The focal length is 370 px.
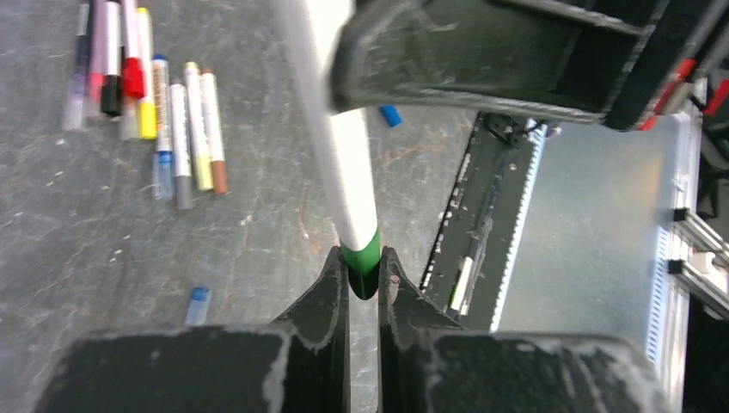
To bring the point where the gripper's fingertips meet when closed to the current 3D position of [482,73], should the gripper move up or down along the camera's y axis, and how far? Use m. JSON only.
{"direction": "up", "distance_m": 0.051}

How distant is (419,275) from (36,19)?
1.423 ft

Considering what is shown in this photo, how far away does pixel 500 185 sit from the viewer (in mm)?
527

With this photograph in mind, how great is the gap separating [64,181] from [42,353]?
0.437 feet

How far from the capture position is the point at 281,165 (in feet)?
1.265

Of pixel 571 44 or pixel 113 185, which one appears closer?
pixel 571 44

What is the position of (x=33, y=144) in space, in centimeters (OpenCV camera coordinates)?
(-26.9, -5.1, 29.5)

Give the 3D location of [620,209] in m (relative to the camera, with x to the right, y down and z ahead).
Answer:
(0.446, 0.003, 0.657)

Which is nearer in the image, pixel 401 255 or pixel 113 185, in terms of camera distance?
pixel 113 185

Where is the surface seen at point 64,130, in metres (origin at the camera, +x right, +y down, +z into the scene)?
(-0.253, -0.064, 0.304)

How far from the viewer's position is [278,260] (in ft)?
1.214

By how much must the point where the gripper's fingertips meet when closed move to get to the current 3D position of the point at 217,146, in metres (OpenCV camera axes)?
(-0.142, -0.076, 0.200)

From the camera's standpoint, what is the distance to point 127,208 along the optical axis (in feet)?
1.041

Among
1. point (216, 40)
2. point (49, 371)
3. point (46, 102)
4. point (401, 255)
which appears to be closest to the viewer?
point (49, 371)

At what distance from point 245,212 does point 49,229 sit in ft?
0.494

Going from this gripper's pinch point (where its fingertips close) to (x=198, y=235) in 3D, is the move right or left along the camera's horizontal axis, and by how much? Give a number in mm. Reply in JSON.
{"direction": "left", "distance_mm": 156}

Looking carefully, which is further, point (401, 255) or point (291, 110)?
point (401, 255)

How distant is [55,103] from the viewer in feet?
0.999

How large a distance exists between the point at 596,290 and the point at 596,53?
60.3 centimetres

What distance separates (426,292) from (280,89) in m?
0.284

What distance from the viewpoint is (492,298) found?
486 mm

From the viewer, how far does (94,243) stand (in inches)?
11.91

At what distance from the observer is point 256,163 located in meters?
0.374

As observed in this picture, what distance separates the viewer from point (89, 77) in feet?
1.023

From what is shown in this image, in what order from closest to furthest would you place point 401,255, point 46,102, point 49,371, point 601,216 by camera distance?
1. point 49,371
2. point 46,102
3. point 401,255
4. point 601,216

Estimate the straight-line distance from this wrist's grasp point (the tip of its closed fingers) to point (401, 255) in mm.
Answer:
292

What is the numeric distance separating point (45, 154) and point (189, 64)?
14.1cm
